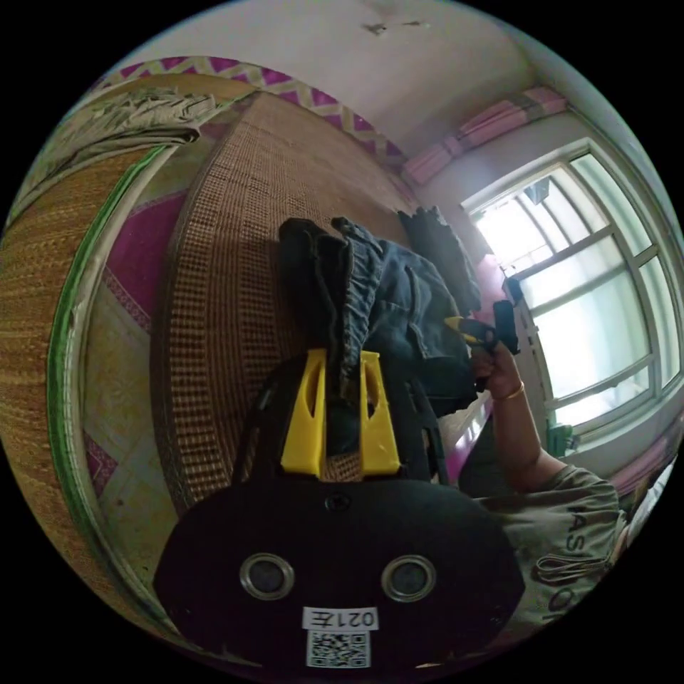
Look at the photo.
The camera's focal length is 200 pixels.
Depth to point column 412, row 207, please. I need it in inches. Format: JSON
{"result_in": 44.9}

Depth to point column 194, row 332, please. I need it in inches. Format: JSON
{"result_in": 6.1}

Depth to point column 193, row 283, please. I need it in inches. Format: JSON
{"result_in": 6.4}

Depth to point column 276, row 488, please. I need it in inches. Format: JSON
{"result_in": 1.9}

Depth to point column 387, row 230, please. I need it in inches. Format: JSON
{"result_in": 22.7}

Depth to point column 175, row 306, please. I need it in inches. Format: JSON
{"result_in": 5.8}

